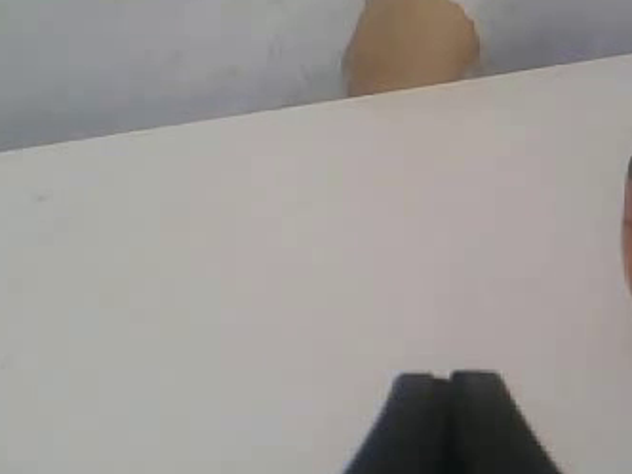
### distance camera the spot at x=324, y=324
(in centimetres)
about 47.6 cm

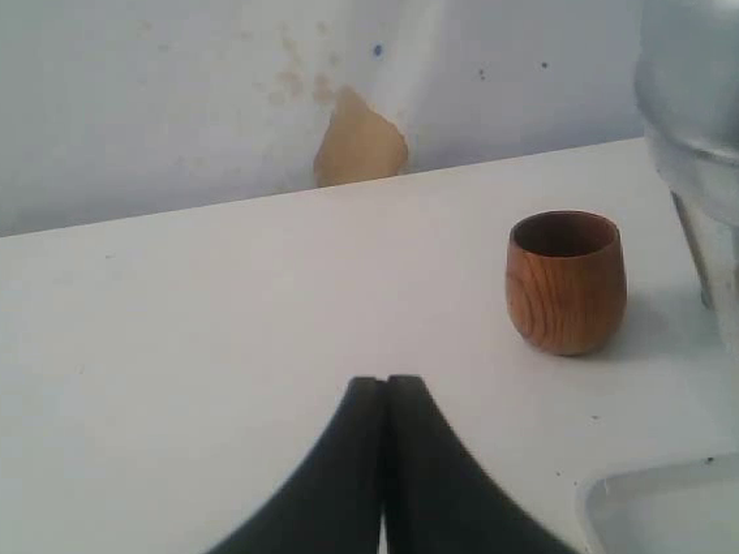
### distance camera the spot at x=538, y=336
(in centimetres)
about 40.4 cm

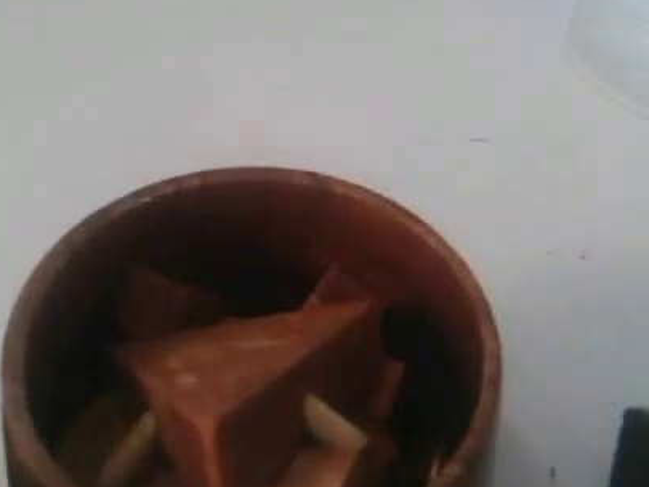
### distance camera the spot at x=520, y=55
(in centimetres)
about 32.0 cm

